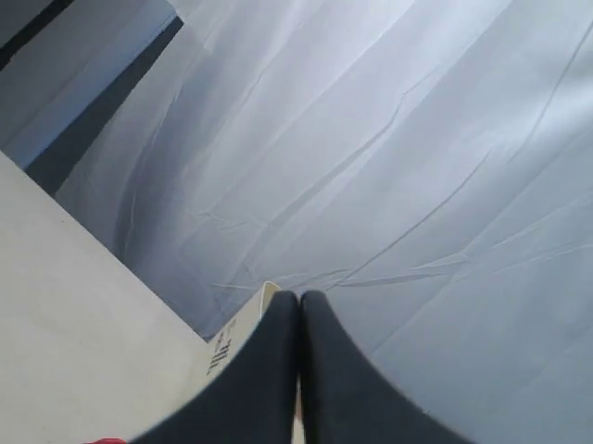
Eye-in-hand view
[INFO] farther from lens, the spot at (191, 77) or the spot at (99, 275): The spot at (191, 77)
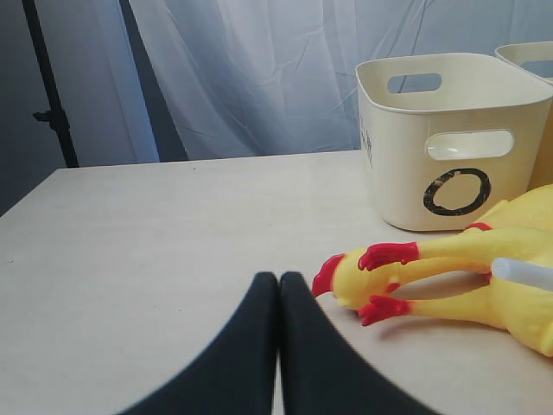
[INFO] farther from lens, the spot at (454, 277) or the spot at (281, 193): The spot at (281, 193)
